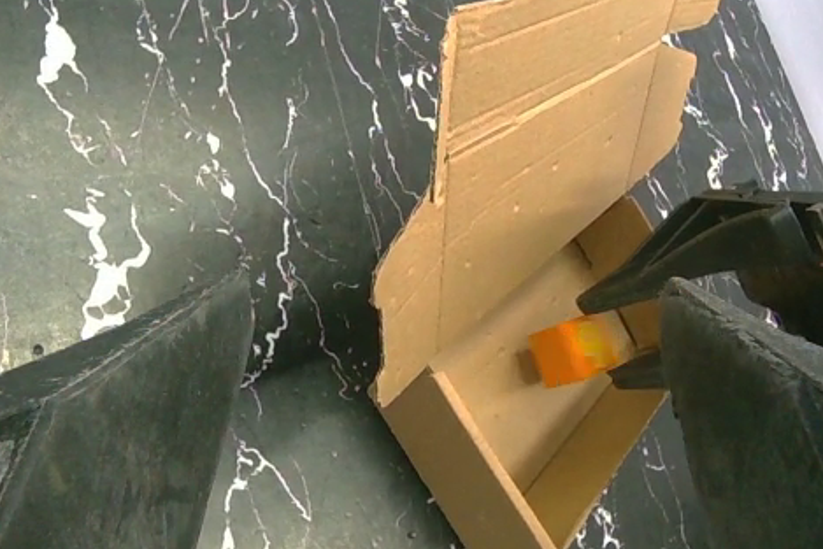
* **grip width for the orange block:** 40 millimeters.
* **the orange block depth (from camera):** 342 millimeters.
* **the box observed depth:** 267 millimeters.
